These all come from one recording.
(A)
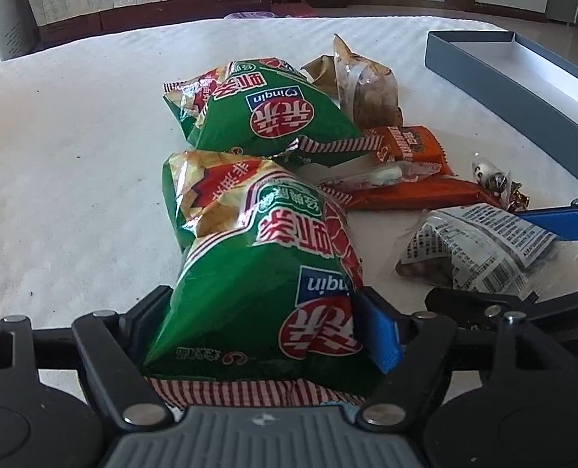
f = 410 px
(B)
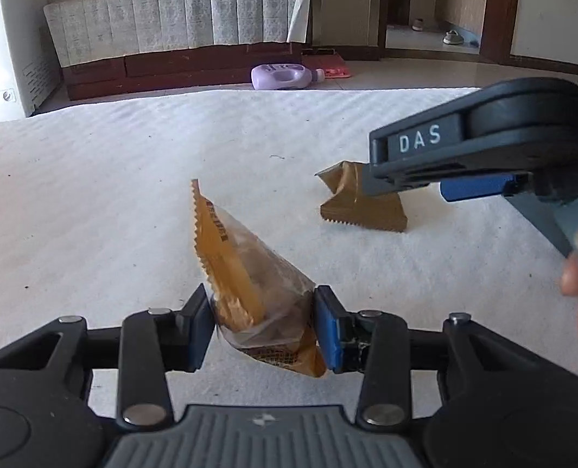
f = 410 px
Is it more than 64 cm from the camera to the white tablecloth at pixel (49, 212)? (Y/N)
N
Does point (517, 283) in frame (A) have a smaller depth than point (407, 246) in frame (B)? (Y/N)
Y
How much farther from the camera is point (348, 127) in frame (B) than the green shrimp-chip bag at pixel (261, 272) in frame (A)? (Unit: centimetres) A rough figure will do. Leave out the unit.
29
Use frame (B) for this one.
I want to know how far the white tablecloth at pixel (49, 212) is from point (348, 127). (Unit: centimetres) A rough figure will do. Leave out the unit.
29
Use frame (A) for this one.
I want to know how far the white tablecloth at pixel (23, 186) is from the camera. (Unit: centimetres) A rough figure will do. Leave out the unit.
27
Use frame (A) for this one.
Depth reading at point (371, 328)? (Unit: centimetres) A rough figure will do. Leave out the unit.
12
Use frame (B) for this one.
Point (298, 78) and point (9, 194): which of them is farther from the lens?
point (298, 78)
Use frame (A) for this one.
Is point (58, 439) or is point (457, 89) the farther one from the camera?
point (457, 89)
